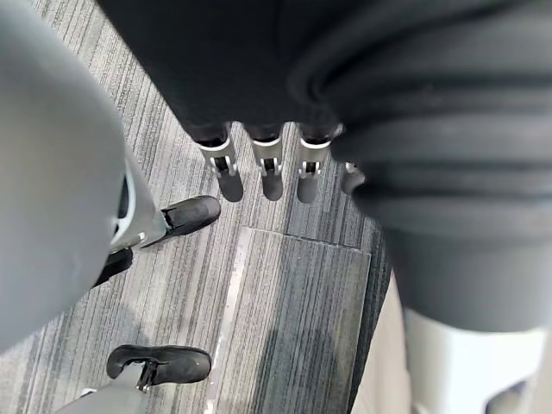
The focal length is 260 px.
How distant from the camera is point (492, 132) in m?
0.044

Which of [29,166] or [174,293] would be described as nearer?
[29,166]

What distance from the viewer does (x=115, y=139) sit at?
0.152 m

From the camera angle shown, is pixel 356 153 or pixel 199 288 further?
pixel 199 288

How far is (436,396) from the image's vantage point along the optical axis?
0.062 m

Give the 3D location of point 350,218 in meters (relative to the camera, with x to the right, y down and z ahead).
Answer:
(0.154, 0.008, 0.595)

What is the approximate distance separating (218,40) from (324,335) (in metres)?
0.607

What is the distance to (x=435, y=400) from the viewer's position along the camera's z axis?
0.206 ft

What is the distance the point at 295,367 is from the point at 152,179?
493 millimetres

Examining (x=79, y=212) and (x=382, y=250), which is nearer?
(x=79, y=212)

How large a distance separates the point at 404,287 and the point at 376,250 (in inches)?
22.63

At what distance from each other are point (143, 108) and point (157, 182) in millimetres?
153

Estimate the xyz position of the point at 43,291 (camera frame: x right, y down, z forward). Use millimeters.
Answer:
(-110, 35, 119)

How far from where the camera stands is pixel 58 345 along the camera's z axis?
488 mm

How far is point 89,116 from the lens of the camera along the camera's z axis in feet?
0.418

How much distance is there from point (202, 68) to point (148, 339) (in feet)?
1.917

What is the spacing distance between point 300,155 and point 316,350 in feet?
1.747

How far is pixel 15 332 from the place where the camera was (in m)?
0.112

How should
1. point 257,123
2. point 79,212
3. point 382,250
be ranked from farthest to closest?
point 382,250 → point 79,212 → point 257,123

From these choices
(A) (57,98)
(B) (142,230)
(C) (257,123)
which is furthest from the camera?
(B) (142,230)

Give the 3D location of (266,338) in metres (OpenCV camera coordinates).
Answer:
(-0.037, 0.261, 0.552)

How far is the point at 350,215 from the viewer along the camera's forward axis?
595mm

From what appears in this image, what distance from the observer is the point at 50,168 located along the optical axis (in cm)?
10.9
